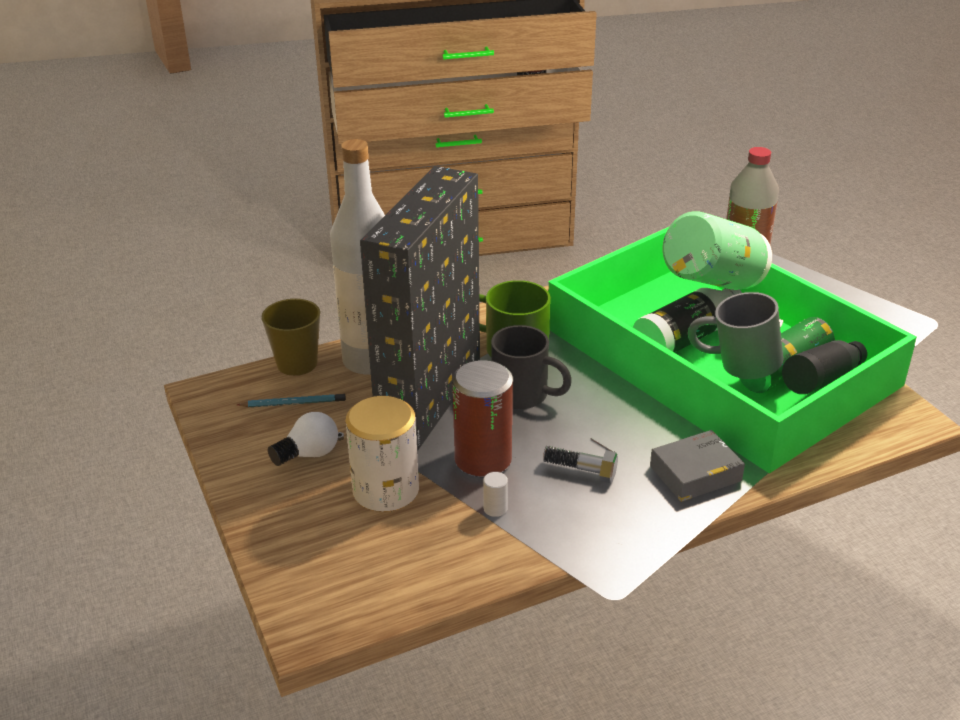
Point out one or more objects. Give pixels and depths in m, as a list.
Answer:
- pencil (293, 400): 1.395 m
- box (424, 293): 1.236 m

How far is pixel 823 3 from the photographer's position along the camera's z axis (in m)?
4.51

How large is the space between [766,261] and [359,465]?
612mm

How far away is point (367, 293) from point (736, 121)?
264.8 centimetres

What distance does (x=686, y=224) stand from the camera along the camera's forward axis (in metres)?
1.41

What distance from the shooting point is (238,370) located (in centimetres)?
145.9

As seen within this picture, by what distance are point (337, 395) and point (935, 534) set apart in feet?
4.17

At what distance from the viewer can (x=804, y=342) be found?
1.41 metres

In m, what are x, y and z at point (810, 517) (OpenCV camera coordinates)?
(0.625, 0.298, 2.143)

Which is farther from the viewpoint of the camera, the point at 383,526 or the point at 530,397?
the point at 530,397

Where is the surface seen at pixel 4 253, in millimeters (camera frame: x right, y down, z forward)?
(-1246, -279, 2970)

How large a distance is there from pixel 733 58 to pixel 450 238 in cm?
306.8

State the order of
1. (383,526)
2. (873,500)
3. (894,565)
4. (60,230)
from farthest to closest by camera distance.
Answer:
(60,230) > (873,500) > (894,565) > (383,526)

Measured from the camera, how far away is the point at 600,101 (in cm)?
374.0

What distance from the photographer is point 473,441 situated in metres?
1.25

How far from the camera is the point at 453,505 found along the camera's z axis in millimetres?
1251

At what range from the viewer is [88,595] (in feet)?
6.56

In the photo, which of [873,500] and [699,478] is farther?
[873,500]
